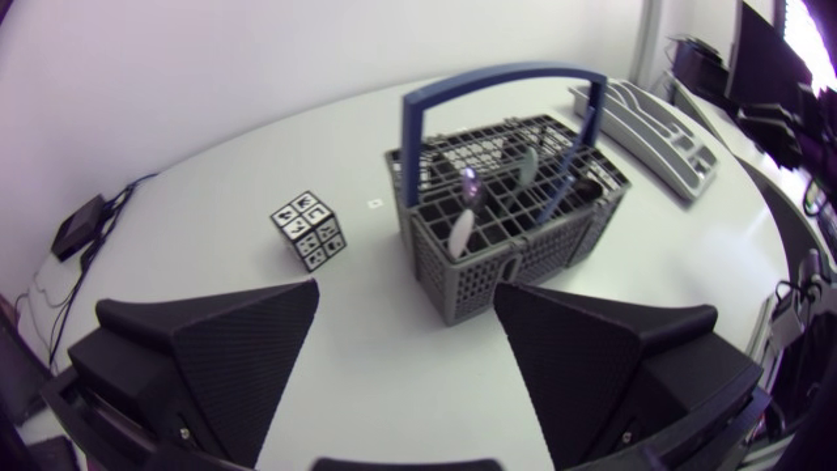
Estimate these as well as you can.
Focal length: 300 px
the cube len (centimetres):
8.1
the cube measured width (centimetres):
5.8
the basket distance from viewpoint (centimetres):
22.2
